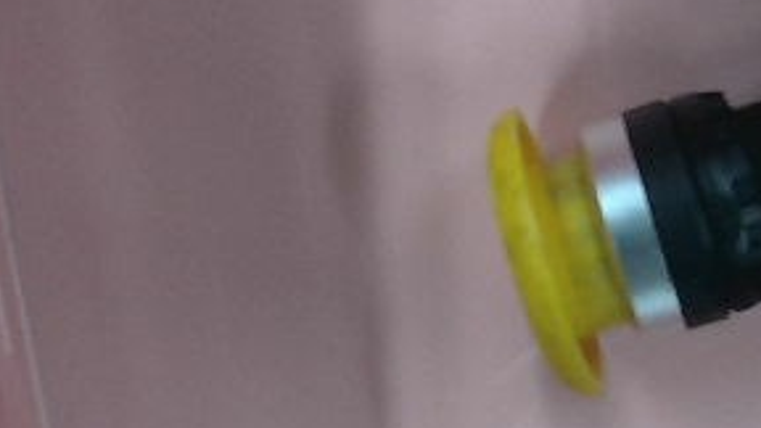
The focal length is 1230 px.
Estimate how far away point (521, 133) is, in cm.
15.5
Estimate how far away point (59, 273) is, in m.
0.19
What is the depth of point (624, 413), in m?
0.19
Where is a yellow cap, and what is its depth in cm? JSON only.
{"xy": [566, 262], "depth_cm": 14.8}
